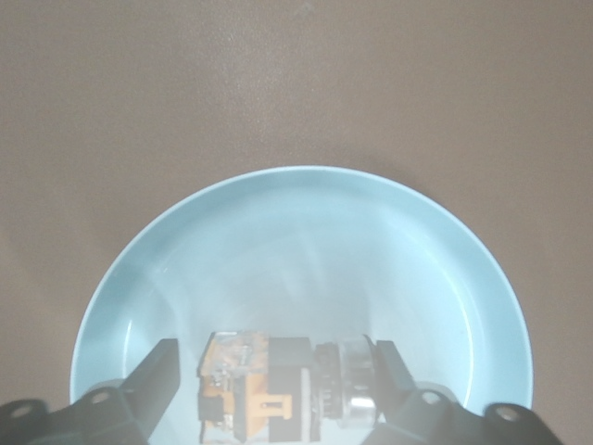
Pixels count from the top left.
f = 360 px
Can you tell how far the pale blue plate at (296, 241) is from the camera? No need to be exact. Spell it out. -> Sixteen centimetres
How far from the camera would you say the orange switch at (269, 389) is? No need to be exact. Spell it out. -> Thirteen centimetres
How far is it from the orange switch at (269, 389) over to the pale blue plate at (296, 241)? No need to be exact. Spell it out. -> Six centimetres
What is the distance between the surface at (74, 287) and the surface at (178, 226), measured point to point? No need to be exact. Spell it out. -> Six centimetres
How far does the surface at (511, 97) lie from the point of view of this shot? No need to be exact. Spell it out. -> Sixteen centimetres
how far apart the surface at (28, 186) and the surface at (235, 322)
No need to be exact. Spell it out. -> Eleven centimetres
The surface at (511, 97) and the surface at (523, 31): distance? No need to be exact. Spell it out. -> Three centimetres
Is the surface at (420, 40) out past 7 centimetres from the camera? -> Yes
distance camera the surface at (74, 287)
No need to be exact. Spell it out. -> Sixteen centimetres
